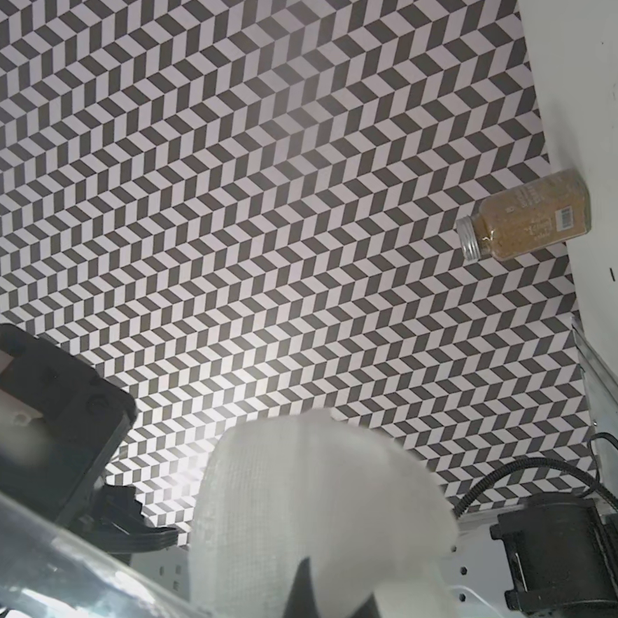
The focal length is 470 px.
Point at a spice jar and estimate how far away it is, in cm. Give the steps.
Location: (525, 221)
Opposite edges: (513, 188), (534, 250)
Apparent size = √((534 - 513)² + (250 - 188)²) = 65 px
Actual size ≈ 5.9 cm
Depth = focal length · actual size / apparent size = 470 · 5.9 / 65 = 42.7 cm
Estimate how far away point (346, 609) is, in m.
0.076
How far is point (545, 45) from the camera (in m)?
0.416
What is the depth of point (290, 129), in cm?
59.8
